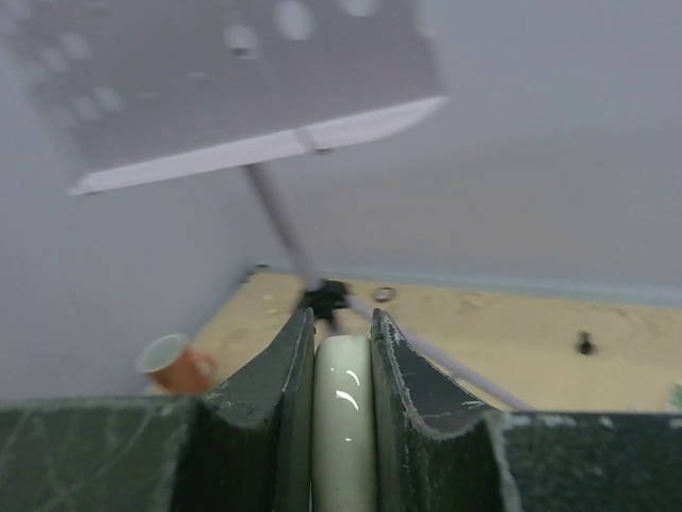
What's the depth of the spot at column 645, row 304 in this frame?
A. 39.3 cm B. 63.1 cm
B
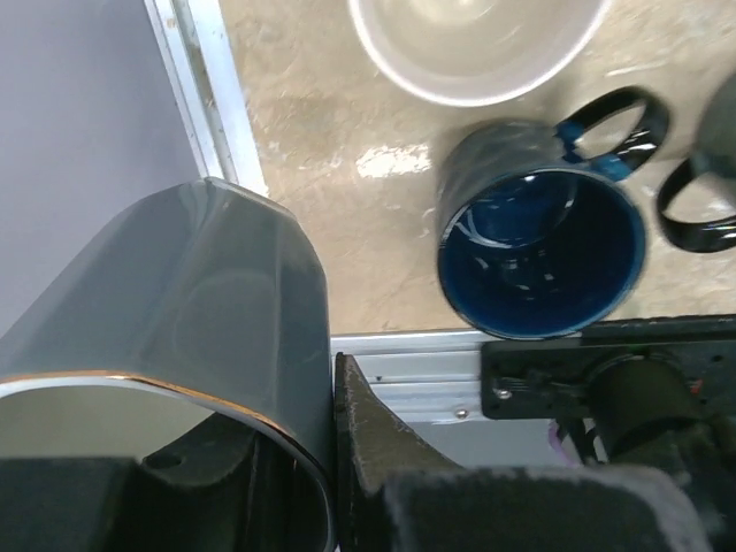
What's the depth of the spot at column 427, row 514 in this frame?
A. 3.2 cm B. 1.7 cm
A
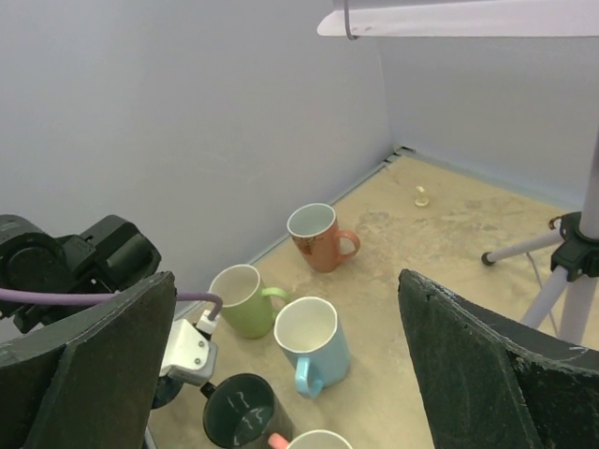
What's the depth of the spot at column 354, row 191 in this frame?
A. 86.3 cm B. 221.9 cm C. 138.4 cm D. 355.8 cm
A
